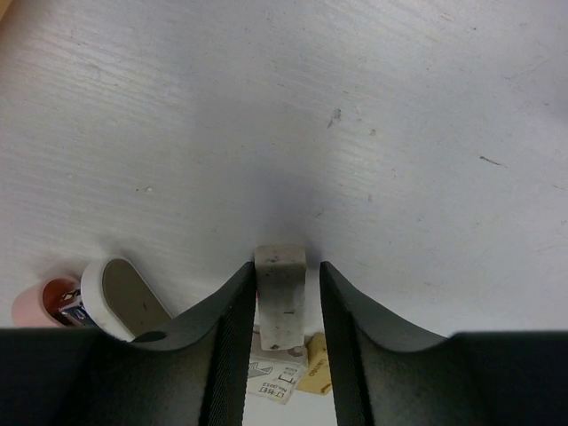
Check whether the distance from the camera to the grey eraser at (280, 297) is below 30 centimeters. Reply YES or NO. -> YES
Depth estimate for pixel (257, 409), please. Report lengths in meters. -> 0.213
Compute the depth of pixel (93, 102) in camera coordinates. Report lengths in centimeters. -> 10.9
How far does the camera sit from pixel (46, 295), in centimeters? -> 13.0
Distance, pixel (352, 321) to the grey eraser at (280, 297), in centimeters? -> 6.7
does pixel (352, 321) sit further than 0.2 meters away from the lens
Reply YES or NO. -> NO
